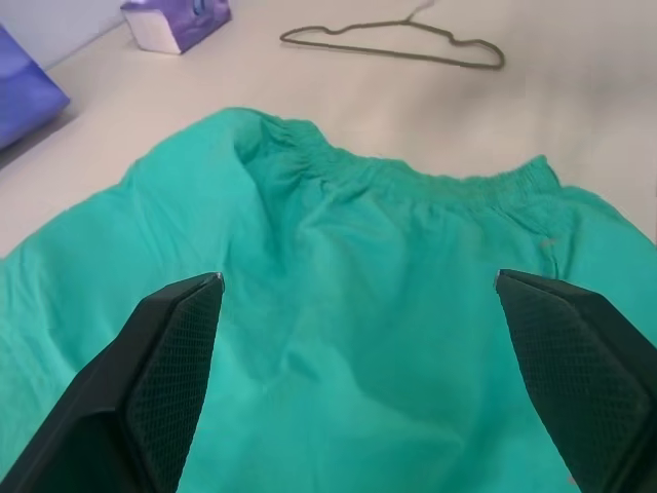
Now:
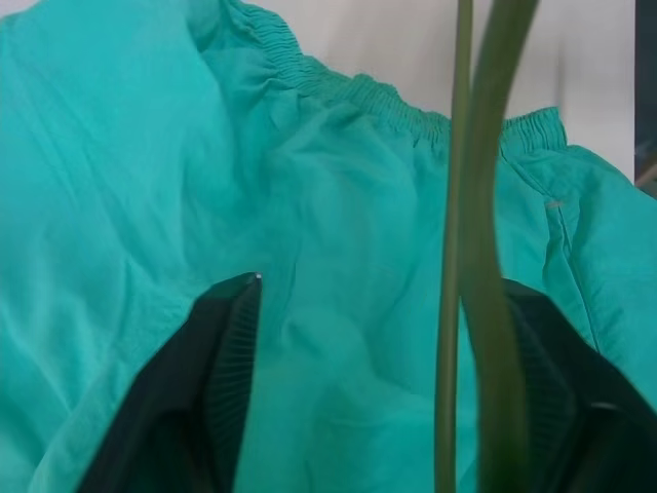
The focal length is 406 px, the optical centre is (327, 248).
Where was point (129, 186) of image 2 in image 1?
[196, 263]
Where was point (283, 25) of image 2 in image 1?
[314, 129]
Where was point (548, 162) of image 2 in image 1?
[541, 206]
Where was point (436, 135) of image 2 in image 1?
[437, 196]
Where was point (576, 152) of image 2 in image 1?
[569, 192]
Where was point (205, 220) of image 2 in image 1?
[242, 282]
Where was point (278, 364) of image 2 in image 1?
[282, 384]
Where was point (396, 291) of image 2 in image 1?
[383, 327]
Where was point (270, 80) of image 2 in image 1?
[301, 173]
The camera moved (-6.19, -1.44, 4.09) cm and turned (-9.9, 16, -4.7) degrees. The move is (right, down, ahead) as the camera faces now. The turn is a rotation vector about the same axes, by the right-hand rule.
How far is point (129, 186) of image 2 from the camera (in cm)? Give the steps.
Match in image 1: (196, 263)
Lens distortion: small
Without the rotation = (196, 263) rotated by (9.9, -16, 4.7) degrees = (54, 171)
Disparity in x = 54 − 129 = -75 px
Pixels from centre = 54 − 327 = -273 px
Depth = (focal length × move right − pixels from centre × move ahead) / disparity = (406 × (-6.19) − (-273) × 4.09) / (-75) = (-2513.14 − (-1116.57)) / (-75) = -1396.57 / (-75) = 18.6 cm
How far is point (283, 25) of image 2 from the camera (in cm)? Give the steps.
Match in image 1: (314, 129)
Lens distortion: small
Without the rotation = (314, 129) rotated by (9.9, -16, 4.7) degrees = (205, 34)
Disparity in x = 205 − 283 = -78 px
Pixels from centre = 205 − 327 = -122 px
Depth = (focal length × move right − pixels from centre × move ahead) / disparity = (406 × (-6.19) − (-122) × 4.09) / (-78) = (-2513.14 − (-498.98)) / (-78) = -2014.16 / (-78) = 25.8 cm
